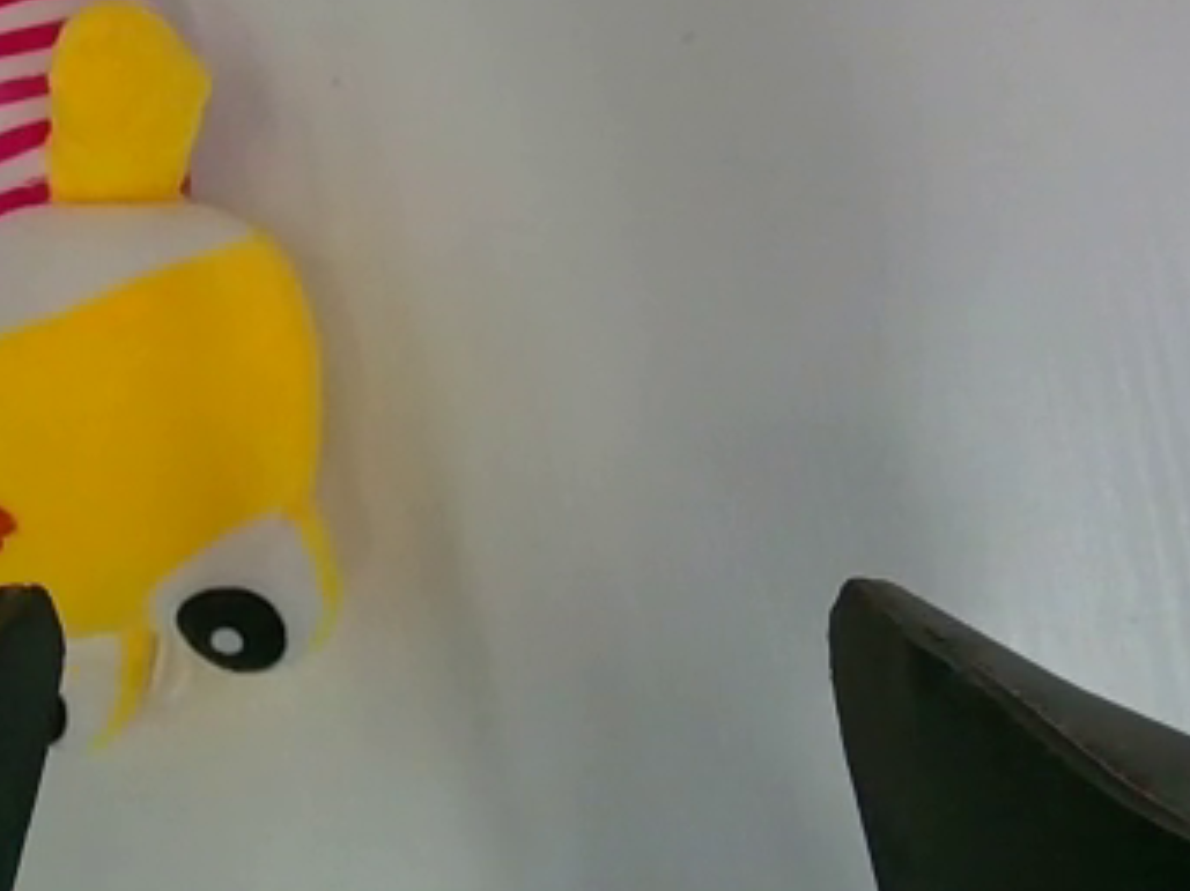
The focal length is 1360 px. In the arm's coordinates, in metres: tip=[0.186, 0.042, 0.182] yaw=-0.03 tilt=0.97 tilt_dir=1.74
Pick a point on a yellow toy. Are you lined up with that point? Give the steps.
Yellow toy: at (67, 376)
Going straight down, the gripper lands at: (661, 576)
Error right in the image ~ -0.102 m
Error up in the image ~ 0.041 m
Image right, in the arm's axes = (cos(yaw), sin(yaw)) = (cos(-0.03), sin(-0.03)) = (1.000, -0.030)
Image up, in the arm's axes = (-sin(yaw), cos(yaw)) = (0.030, 1.000)
Move = error right * image right + error up * image up = -0.102 * (1.000, -0.030) + 0.041 * (0.030, 1.000) = (-0.101, 0.044) m
New position = tip + move = (0.186, 0.042) + (-0.101, 0.044) = (0.085, 0.086) m
Distance to move = sqrt((-0.101)**2 + 0.044**2) = 0.110 m
Lined up (within 0.02 m)? 0.110 >= 0.02, so no
